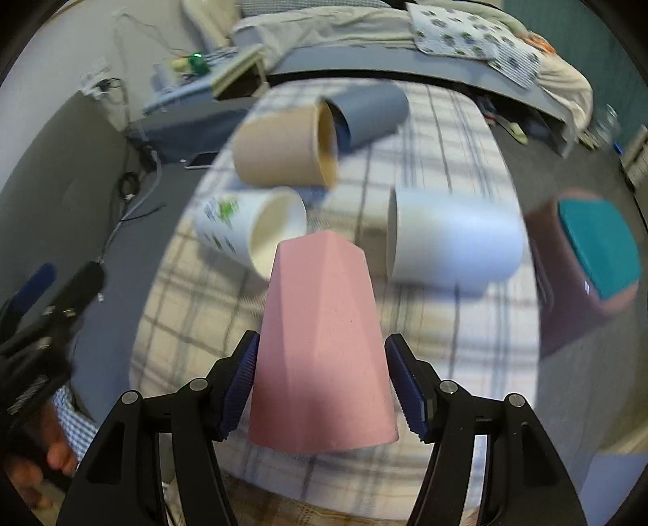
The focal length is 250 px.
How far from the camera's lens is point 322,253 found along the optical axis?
108 mm

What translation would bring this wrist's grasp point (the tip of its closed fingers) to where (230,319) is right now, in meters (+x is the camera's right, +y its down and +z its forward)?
(-0.082, 0.004, 0.074)

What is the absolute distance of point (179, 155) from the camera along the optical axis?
25.23 inches

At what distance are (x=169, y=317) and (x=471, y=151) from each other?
0.400 meters

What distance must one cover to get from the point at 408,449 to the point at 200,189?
1.153 ft

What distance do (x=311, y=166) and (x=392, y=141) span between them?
0.463ft

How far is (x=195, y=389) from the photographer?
0.069 meters

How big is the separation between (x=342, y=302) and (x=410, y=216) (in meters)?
0.079

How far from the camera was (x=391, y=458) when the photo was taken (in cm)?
14.1

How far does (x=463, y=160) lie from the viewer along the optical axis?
25.0cm

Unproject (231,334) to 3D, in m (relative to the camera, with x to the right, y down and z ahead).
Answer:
(-0.078, 0.053, 0.197)

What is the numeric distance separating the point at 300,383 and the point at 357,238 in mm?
159

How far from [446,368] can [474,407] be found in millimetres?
117

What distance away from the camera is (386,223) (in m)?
0.224

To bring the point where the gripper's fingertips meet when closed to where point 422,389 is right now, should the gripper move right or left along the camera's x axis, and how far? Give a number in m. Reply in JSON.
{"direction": "right", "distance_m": 0.032}

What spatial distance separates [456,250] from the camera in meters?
0.140

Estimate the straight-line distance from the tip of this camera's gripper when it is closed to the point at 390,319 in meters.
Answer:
0.076

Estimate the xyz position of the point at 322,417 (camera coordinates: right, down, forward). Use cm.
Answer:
(0.0, 5.1, 7.6)

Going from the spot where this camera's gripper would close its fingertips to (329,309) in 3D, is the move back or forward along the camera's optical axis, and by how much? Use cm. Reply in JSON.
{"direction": "back", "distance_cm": 3.4}

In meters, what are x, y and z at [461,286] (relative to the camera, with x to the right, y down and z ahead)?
(0.116, 0.012, 0.188)

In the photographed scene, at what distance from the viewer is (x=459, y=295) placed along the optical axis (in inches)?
7.31

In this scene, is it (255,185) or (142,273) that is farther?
(142,273)

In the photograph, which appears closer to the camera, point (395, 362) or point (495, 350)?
point (395, 362)

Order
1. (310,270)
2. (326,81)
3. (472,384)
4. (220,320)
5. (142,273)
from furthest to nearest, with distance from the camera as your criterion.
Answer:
(142,273), (326,81), (220,320), (472,384), (310,270)

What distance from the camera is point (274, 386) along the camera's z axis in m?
0.086

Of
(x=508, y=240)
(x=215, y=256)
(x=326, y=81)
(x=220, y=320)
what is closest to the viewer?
(x=508, y=240)
